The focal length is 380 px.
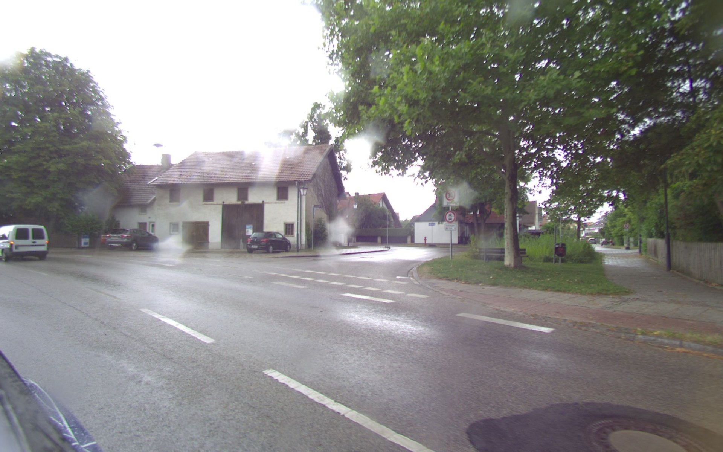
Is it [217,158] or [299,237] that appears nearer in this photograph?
[299,237]

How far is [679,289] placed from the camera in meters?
8.57

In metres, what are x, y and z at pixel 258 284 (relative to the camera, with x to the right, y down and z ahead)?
(-2.71, 1.60, 10.40)

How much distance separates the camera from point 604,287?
28.3ft

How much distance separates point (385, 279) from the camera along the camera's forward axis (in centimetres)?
1103

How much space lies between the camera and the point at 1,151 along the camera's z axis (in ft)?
87.4

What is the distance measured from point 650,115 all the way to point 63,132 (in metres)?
34.9

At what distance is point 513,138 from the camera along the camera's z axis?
477 inches

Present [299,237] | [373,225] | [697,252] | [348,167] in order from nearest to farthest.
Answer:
[697,252], [299,237], [348,167], [373,225]

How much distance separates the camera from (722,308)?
20.4ft

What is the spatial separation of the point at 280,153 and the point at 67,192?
1607 centimetres

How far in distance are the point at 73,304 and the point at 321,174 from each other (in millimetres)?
26432

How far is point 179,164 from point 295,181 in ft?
44.5

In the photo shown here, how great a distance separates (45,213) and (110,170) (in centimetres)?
515

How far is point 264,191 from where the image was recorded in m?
29.7

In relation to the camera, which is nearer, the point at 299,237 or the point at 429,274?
the point at 429,274

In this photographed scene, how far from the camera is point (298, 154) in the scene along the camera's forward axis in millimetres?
33437

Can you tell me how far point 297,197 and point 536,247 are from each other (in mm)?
16991

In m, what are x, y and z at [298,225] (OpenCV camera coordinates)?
(-4.47, 0.04, 28.98)

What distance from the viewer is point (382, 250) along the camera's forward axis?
30.9 metres

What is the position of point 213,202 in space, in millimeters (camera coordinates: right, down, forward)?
(-11526, -1749, 30483)

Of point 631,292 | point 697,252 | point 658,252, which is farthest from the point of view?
point 658,252

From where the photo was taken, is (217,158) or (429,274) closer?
(429,274)
